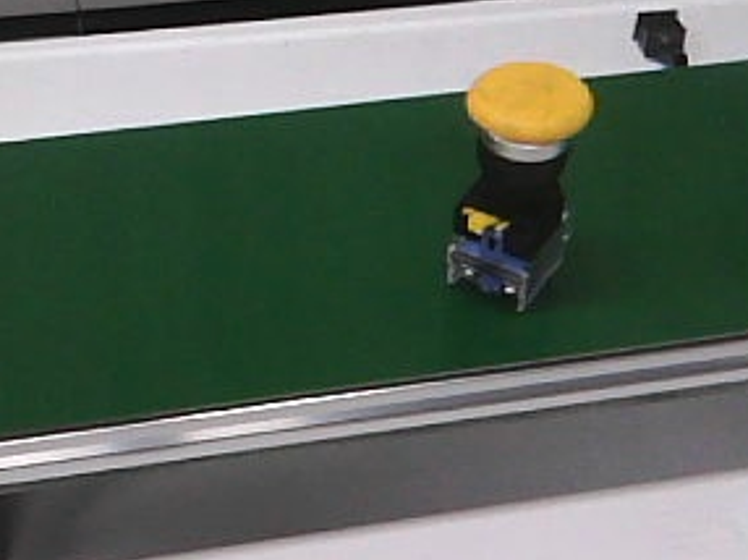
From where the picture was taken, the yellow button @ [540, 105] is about 379 mm away.
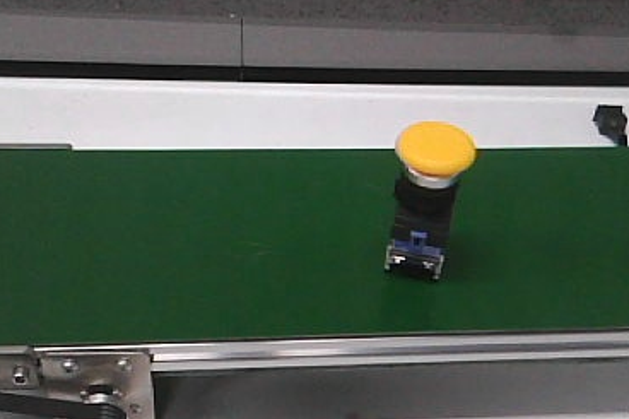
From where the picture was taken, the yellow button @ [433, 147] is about 394 mm away.
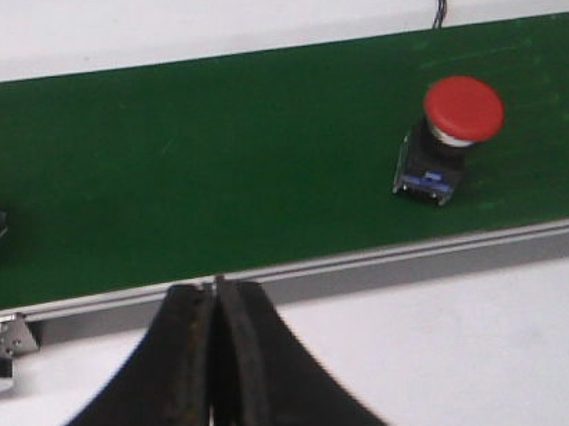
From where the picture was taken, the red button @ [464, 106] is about 343 mm away.
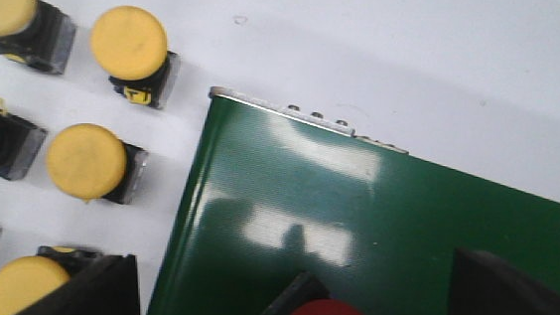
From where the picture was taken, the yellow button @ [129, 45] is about 249 mm away.
